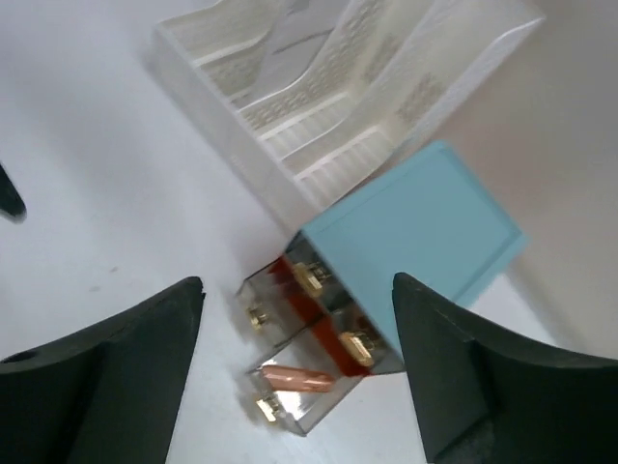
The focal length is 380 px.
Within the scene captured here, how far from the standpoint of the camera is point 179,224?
18.46 inches

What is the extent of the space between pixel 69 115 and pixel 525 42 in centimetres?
57.6

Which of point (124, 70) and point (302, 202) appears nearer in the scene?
point (302, 202)

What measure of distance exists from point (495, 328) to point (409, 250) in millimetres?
297

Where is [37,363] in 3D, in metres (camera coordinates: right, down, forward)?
(-0.050, 0.023, 0.069)

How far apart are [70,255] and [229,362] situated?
0.694 feet

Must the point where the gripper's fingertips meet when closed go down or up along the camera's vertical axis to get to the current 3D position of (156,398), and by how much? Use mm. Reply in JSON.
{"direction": "down", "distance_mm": 26}

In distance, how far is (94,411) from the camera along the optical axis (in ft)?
0.246

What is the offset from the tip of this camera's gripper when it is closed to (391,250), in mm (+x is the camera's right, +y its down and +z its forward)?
(84, -3, 226)

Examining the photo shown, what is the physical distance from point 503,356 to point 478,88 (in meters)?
0.552

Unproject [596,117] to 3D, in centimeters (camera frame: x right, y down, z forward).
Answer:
(33.1, -13.6, 43.7)

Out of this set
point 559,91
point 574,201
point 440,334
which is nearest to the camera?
point 440,334

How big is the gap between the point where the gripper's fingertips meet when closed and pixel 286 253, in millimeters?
251

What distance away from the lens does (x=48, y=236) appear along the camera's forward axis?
1.365ft

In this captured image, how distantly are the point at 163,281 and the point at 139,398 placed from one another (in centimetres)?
36.5

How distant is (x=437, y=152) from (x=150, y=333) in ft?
1.375

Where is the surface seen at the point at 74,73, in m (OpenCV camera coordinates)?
(-0.315, -0.215, 0.504)

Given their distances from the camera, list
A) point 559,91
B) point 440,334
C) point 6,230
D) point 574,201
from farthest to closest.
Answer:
point 574,201 > point 559,91 > point 6,230 > point 440,334

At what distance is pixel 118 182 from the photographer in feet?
1.528

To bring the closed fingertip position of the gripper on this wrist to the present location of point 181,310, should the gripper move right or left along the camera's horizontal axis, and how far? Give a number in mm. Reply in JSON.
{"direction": "left", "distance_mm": 37}

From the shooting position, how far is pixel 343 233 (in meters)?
0.365

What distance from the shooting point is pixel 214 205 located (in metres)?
0.495

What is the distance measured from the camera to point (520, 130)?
51.2 cm

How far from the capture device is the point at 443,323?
0.307 ft

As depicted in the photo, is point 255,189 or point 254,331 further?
point 255,189

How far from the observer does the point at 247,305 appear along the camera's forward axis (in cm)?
45.7

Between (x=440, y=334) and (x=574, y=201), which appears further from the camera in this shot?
(x=574, y=201)
